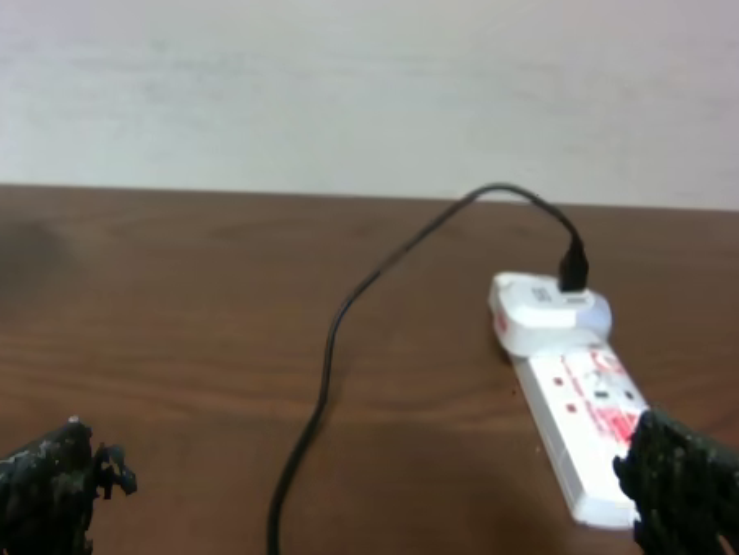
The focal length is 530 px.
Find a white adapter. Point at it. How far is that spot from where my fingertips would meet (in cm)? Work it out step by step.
Where the fingertips would meet: pixel (347, 472), depth ≈ 9.5 cm
White adapter: pixel (552, 324), depth ≈ 33.4 cm
Forward = object depth - fingertip depth = 33.4 - 9.5 = 23.9 cm
Right of the fingertips ≈ 12.9 cm
Down from the fingertips ≈ -0.6 cm
Straight-line distance = √(forward² + right² + down²) = √(23.9² + 12.9² + (-0.6)²) = 27.2 cm
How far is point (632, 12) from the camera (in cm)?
51.8
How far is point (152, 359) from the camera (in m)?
0.37
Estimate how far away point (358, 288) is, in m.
0.45
